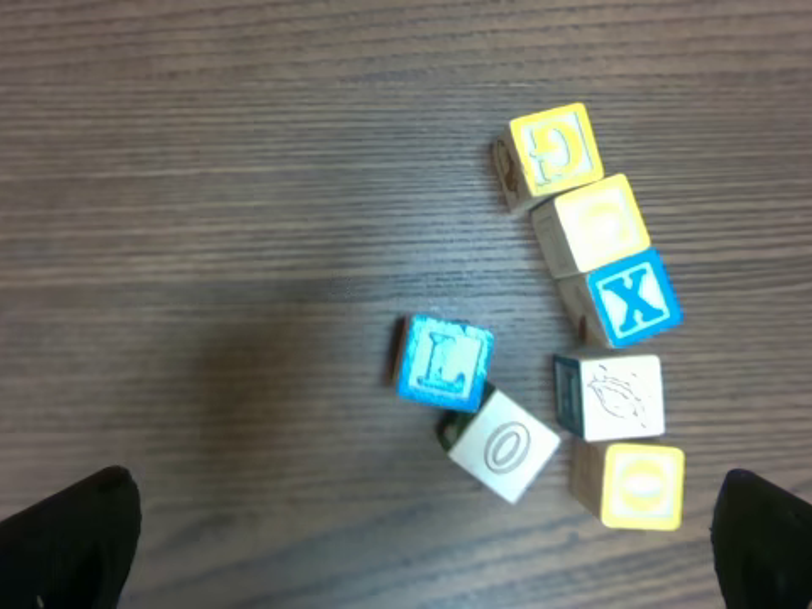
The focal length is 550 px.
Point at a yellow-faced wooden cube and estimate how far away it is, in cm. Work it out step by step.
Position in the image: (545, 153)
Edges: (532, 115), (558, 192)
Span in the image = sqrt((558 - 532)^2 + (192 - 115)^2) = 81 px
Physical span: about 2.9 cm
Depth = focal length * physical span / span in the image = 550 * 2.9 / 81 = 19.7 cm
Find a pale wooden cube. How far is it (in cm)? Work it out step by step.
Position in the image: (496, 440)
Edges: (463, 415), (538, 473)
Span in the image = sqrt((538 - 463)^2 + (473 - 415)^2) = 95 px
Physical span: about 3.3 cm
Depth = focal length * physical span / span in the image = 550 * 3.3 / 95 = 19.1 cm
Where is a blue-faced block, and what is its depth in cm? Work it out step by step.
Position in the image: (444, 357)
Edges: (399, 353), (486, 373)
Span in the image = sqrt((486 - 399)^2 + (373 - 353)^2) = 89 px
Physical span: about 3.2 cm
Depth = focal length * physical span / span in the image = 550 * 3.2 / 89 = 19.8 cm
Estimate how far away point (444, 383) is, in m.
0.193
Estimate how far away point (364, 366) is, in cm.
22.1
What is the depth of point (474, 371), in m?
0.194
